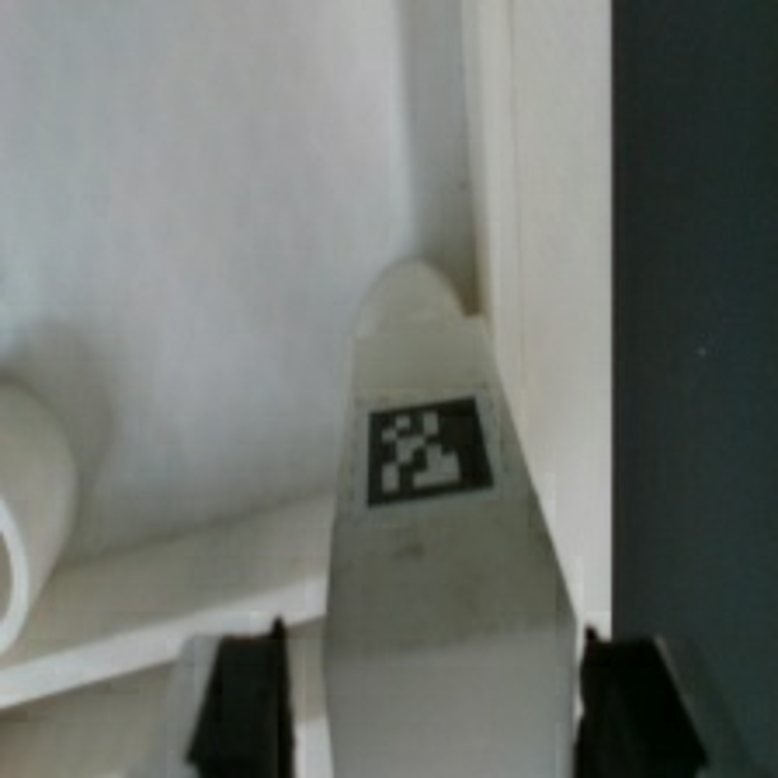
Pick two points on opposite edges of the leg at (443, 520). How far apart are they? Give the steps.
Actual span ≈ 2.9 cm
Endpoints: (338, 520), (543, 520)
Span in pixels = 543 - 338 = 205 px
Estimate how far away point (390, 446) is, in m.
0.098
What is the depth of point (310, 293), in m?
0.155
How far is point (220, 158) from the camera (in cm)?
14.6
